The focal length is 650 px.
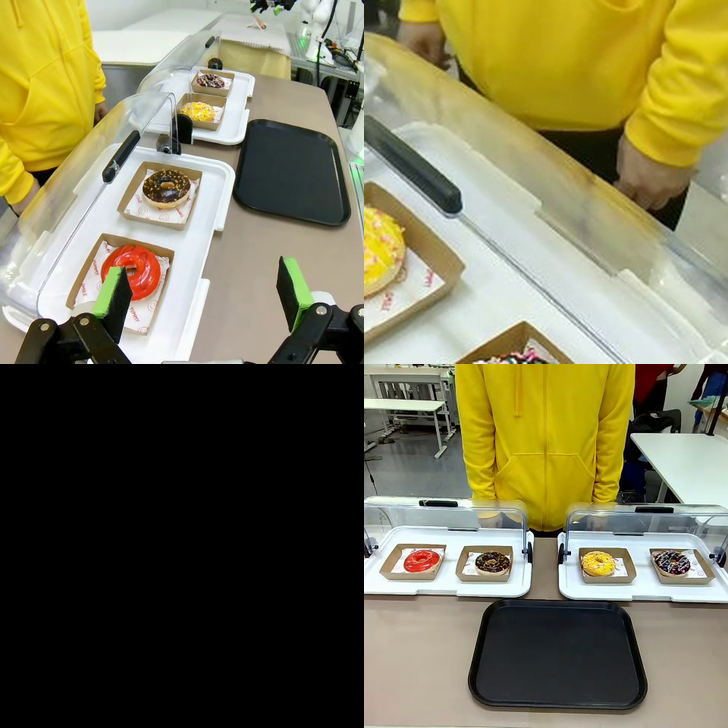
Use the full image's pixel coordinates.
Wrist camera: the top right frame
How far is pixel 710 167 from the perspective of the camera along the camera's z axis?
199.6 centimetres

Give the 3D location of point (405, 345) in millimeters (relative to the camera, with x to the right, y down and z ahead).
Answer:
(-109, 129, 499)

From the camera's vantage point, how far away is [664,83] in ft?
1.947

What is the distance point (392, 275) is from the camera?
53.4cm

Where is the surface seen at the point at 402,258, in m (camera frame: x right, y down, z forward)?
(-0.122, 0.066, 0.549)

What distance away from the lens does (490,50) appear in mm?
661

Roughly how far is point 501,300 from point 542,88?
23.3 cm

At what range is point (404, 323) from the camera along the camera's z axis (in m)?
0.517

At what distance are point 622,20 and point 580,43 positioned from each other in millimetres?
48

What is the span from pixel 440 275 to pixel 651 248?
0.726 feet

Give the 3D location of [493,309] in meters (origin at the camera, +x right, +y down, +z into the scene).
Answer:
(-0.041, 0.104, 0.531)

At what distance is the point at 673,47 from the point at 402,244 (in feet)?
0.976

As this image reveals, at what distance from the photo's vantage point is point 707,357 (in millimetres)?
343

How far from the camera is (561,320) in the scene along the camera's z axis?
51.9 cm

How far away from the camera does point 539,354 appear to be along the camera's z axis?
48.2 cm

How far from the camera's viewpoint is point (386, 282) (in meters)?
0.531

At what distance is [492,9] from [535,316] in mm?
299
